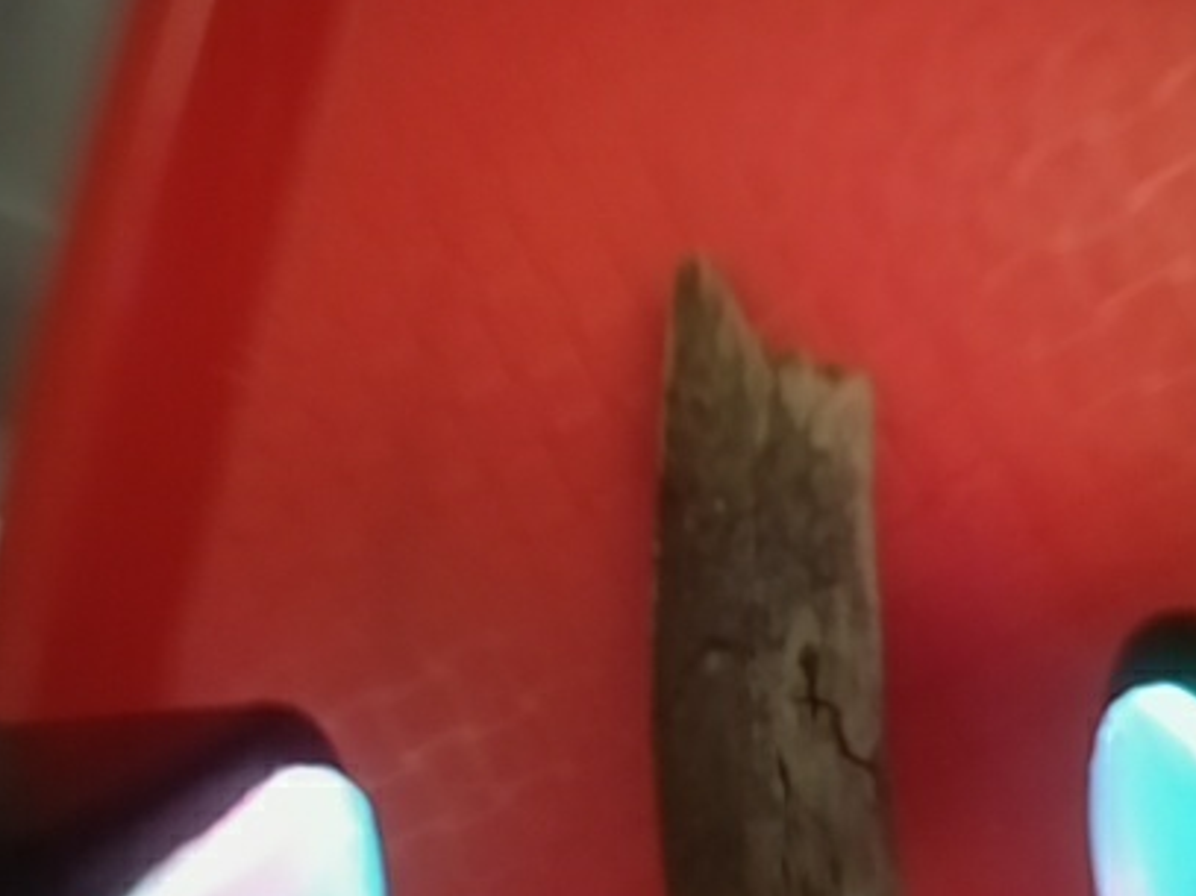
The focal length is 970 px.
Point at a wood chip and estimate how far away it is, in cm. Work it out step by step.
Pixel: (774, 662)
Endpoints: (657, 616), (880, 604)
Span in pixels = √((880 - 657)² + (616 - 604)²) = 223 px
True span ≈ 2.3 cm
Depth = focal length · true span / span in pixels = 970 · 2.3 / 223 = 10.0 cm
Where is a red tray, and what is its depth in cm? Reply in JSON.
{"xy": [1165, 104], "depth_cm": 10.2}
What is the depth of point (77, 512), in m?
0.10
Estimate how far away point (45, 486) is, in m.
0.10
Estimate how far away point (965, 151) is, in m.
0.10
